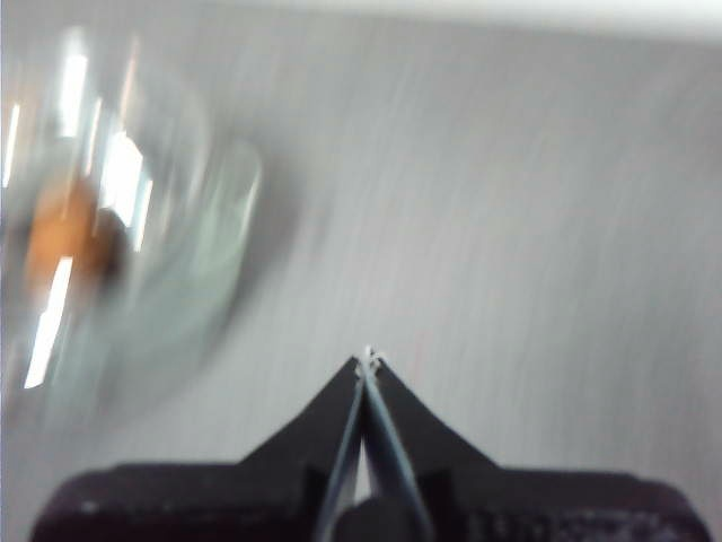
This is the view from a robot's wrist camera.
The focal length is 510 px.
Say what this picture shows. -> It shows a blurred close view of a grey surface with a gripper at the bottom and a clear, glassy-looking object with something orange-brown in it on the left.
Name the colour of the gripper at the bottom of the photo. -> The gripper is mostly black.
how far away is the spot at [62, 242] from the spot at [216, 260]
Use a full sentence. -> The spot at [62, 242] lies at a distance from the spot at [216, 260] of about 11.9 cm.
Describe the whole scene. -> A blurry view looks down on a plain grey surface, with a dark gripper at the bottom. On the left is a shiny, see-through, rounded object, partly cut off by the edge of the photo, with something orange and brown visible in it. The rest of the surface looks empty, and there is a pale strip along the top.
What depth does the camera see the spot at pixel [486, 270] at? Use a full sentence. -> In camera coordinates, the spot at pixel [486, 270] has a depth of 51.7 cm.
